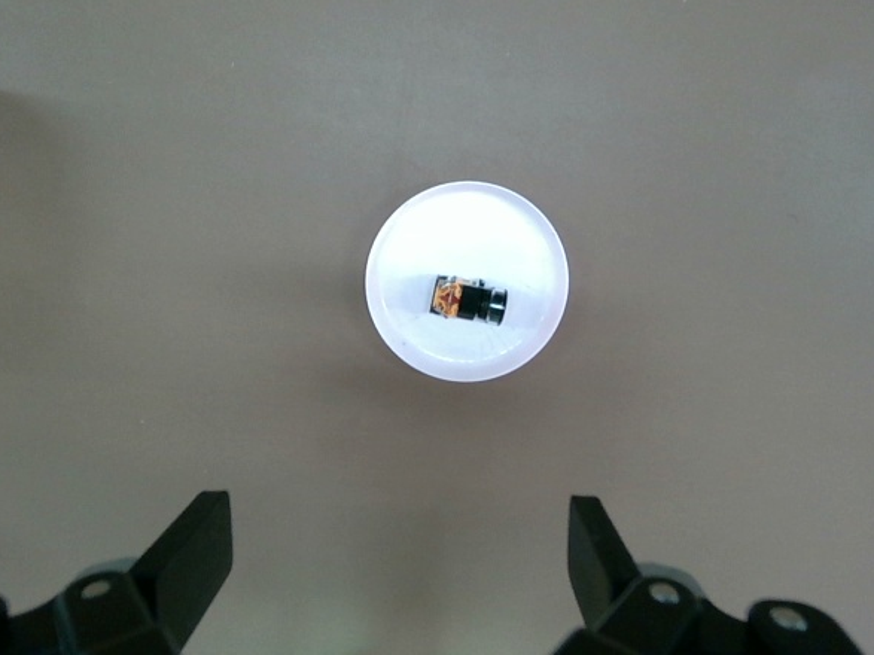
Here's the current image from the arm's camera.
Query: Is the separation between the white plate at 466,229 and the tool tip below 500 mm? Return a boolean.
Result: True
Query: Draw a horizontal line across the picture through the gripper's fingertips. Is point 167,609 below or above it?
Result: Below
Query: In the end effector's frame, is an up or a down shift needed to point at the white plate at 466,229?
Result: Up
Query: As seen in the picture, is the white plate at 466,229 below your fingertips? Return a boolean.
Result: False
